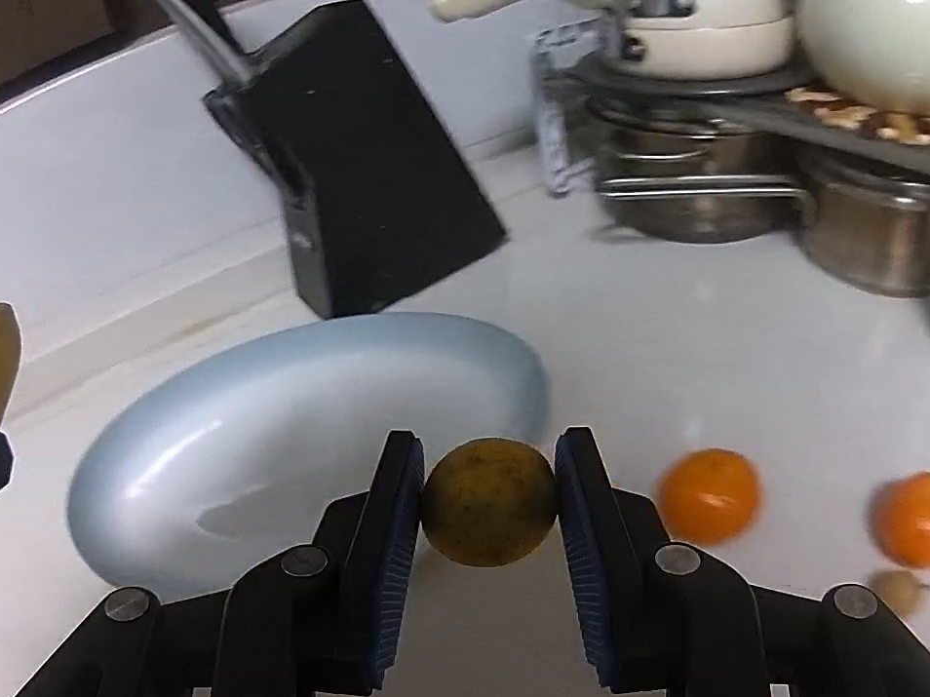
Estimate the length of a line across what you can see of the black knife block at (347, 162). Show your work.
Actual size ~ 12.7 cm
Edge pixels: (283, 200), (433, 112)
Size in pixels = sqrt((433 - 283)**2 + (200 - 112)**2) = 174 px
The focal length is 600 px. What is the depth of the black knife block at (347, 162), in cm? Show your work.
Depth = focal length * actual size / size in pixels = 600 * 12.7 / 174 = 43.8 cm
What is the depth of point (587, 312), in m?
0.421
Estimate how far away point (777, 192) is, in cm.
39.6
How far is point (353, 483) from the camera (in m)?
0.314
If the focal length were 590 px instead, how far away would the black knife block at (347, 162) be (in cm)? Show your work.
Depth = focal length * actual size / size in pixels = 590 * 12.7 / 174 = 43.1 cm
